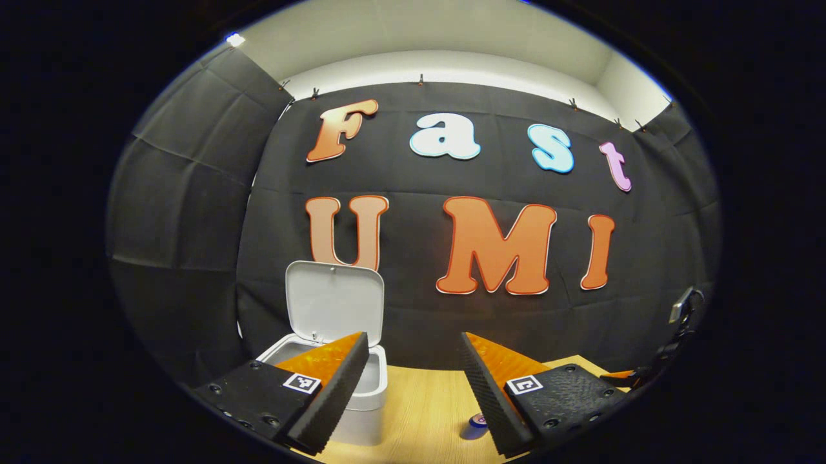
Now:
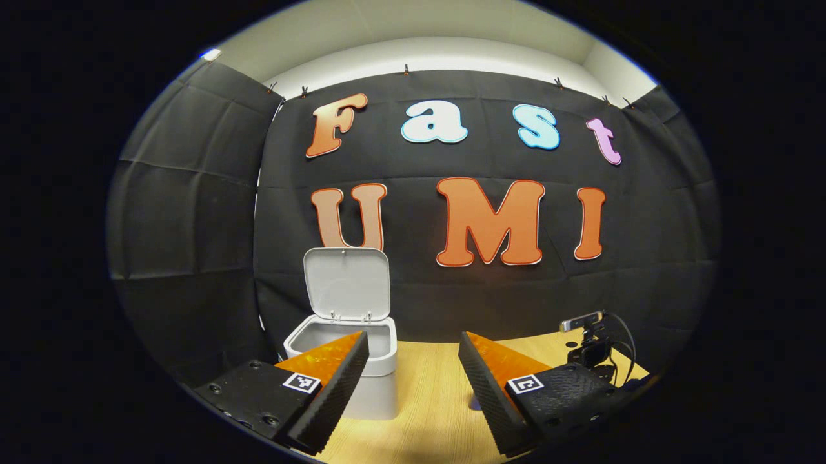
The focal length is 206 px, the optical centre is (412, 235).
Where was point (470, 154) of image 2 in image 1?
[481, 172]
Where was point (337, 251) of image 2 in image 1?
[326, 267]
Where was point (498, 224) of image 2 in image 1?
[506, 251]
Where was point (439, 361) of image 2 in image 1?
[428, 388]
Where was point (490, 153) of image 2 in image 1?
[502, 173]
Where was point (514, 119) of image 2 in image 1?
[529, 139]
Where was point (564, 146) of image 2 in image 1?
[577, 170]
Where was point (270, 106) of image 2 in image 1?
[279, 104]
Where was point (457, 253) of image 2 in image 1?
[459, 280]
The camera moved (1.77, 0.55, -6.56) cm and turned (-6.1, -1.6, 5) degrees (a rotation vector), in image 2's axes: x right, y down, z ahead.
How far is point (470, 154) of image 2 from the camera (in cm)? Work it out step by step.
Same point in image 1: (481, 172)
Lens distortion: too large to triangulate
Depth ≈ 65.7 cm
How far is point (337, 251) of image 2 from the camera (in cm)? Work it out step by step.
Same point in image 1: (326, 267)
Lens distortion: small
Without the rotation = (326, 267) rotated by (6.1, 1.6, -5) degrees = (336, 252)
Disparity in x = 336 - 337 = -1 px, too small to triangulate
Depth ≈ 47.3 cm
